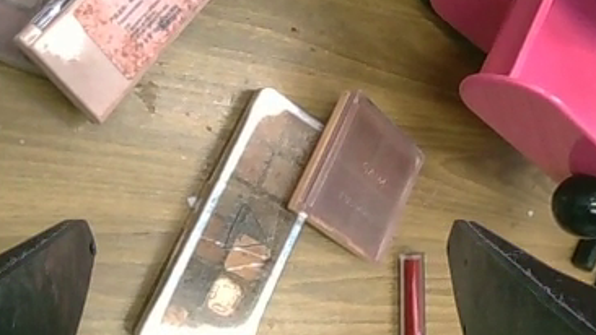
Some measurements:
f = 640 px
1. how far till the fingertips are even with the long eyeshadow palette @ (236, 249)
7.6cm.
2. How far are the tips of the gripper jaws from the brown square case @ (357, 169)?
17.5cm.
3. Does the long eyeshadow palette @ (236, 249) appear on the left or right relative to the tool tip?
Left.
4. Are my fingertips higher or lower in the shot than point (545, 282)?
Higher.
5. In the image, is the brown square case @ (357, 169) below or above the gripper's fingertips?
Above.
